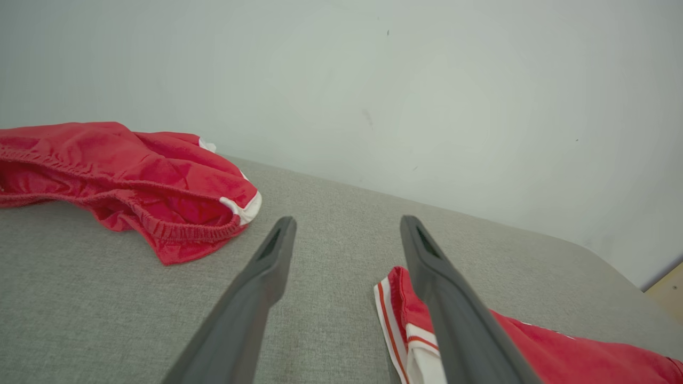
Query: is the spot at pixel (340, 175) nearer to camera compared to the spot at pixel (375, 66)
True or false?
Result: False.
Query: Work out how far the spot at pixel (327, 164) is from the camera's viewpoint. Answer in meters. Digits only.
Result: 0.622
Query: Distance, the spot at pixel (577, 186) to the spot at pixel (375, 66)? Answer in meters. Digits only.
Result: 0.674
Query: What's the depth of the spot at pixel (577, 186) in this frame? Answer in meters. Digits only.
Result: 0.720
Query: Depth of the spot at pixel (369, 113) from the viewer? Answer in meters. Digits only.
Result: 0.569
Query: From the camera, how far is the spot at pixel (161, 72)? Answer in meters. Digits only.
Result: 0.491
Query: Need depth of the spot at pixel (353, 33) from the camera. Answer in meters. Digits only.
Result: 0.488
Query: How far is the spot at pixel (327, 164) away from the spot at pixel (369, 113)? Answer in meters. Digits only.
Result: 0.150
